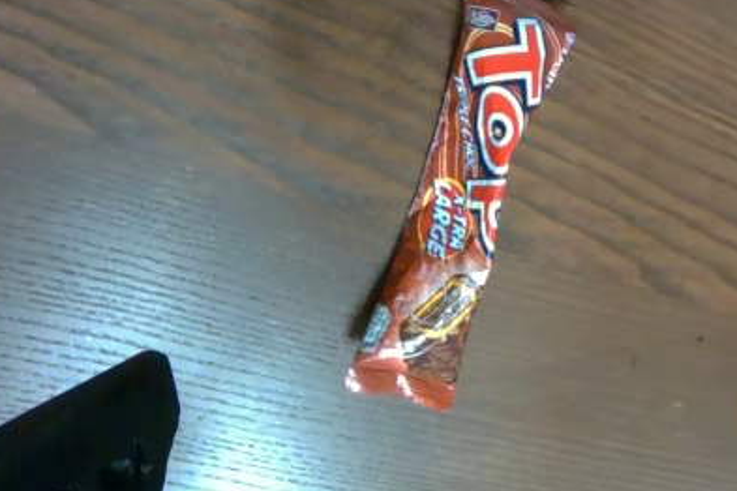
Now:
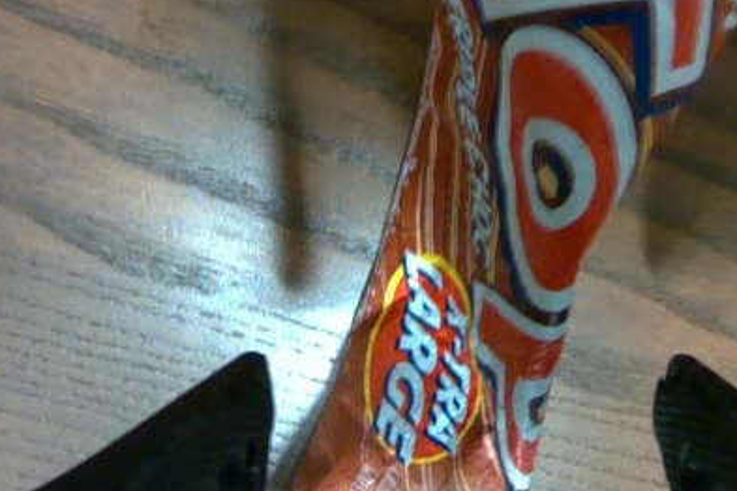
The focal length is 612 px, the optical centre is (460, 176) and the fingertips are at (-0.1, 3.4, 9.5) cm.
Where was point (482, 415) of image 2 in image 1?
[473, 232]
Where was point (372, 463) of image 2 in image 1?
[427, 264]
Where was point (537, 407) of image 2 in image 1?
[497, 213]
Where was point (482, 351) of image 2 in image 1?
[472, 203]
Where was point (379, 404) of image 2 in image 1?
[427, 241]
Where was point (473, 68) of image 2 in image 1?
[467, 102]
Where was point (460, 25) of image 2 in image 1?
[460, 88]
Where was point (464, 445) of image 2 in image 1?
[466, 246]
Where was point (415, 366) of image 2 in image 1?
[440, 224]
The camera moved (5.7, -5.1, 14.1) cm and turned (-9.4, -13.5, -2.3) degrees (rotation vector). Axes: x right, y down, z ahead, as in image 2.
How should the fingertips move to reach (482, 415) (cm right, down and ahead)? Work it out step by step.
In image 1: (473, 232)
Lens distortion: small
With the camera's turn undone = (473, 232) rotated by (9.4, 13.5, 2.3) degrees = (621, 135)
Parallax in y = 135 − 415 = -280 px
Pixels from centre = 135 − 176 = -41 px
Depth = (focal length × move down − pixels from centre × move ahead) / parallax = (612 × (-5.1) − (-41) × 14.1) / (-280) = (-3121.2 − (-578.1)) / (-280) = -2543.1 / (-280) = 9.1 cm
Right of the camera = (x − centre x) × depth / focal length = (482 − 460) × 9.1 / 612 = 0.3 cm
Down from the camera = (y − centre y) × depth / focal length = (415 − 176) × 9.1 / 612 = 3.6 cm
From the fingertips = (right, down, depth) − fingertips = (0.3, 3.6, 9.1) − (-0.1, 3.4, 9.5) = (0.4, 0.2, -0.4) cm
Between the fingers? yes
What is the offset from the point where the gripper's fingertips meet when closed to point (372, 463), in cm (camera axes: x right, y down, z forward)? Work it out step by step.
In image 1: (427, 264)
Lens distortion: small
With the camera's turn undone = (427, 264) rotated by (9.4, 13.5, 2.3) degrees = (571, 165)
Parallax in y = 165 − 463 = -298 px
Pixels from centre = 165 − 176 = -11 px
Depth = (focal length × move down − pixels from centre × move ahead) / parallax = (612 × (-5.1) − (-11) × 14.1) / (-298) = (-3121.2 − (-155.1)) / (-298) = -2966.1 / (-298) = 10.0 cm
Right of the camera = (x − centre x) × depth / focal length = (372 − 460) × 10.0 / 612 = -1.4 cm
Down from the camera = (y − centre y) × depth / focal length = (463 − 176) × 10.0 / 612 = 4.7 cm
From the fingertips = (right, down, depth) − fingertips = (-1.4, 4.7, 10.0) − (-0.1, 3.4, 9.5) = (-1.3, 1.3, 0.5) cm
Between the fingers? maybe
